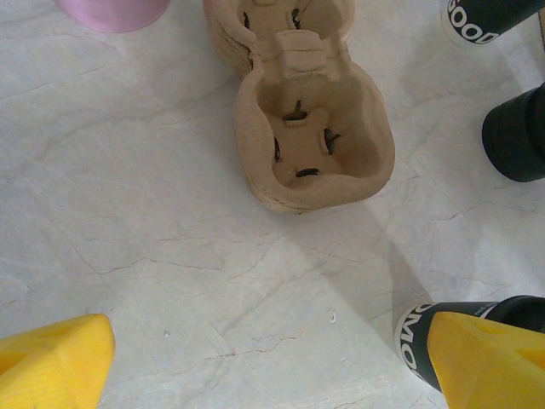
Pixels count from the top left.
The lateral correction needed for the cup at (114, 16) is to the left.
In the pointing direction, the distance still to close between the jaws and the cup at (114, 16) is 246 mm.
